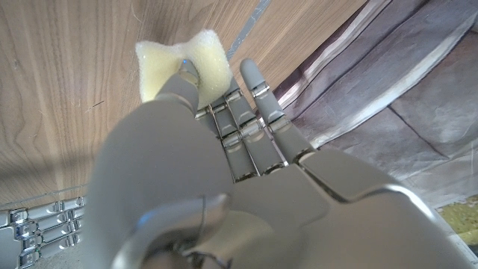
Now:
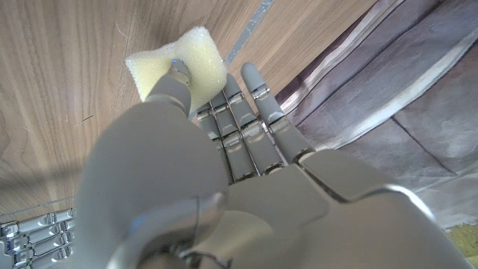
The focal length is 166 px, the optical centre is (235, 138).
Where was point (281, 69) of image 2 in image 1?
[282, 60]
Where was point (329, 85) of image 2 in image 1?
[328, 76]
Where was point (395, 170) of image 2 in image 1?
[391, 156]
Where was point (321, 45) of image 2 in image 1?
[321, 36]
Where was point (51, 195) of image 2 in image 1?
[58, 184]
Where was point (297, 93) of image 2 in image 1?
[297, 85]
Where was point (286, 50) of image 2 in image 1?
[288, 40]
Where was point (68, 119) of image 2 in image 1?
[80, 104]
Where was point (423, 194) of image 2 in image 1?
[416, 177]
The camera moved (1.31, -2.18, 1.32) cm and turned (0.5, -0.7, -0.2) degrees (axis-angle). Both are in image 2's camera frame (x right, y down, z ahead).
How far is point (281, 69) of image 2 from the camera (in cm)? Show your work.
In image 1: (282, 60)
Lens distortion: small, but non-square pixels can throw off triangulation
Estimated depth ≈ 41.1 cm
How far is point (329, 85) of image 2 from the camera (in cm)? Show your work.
In image 1: (328, 76)
Lens distortion: small, but non-square pixels can throw off triangulation
Estimated depth ≈ 44.4 cm
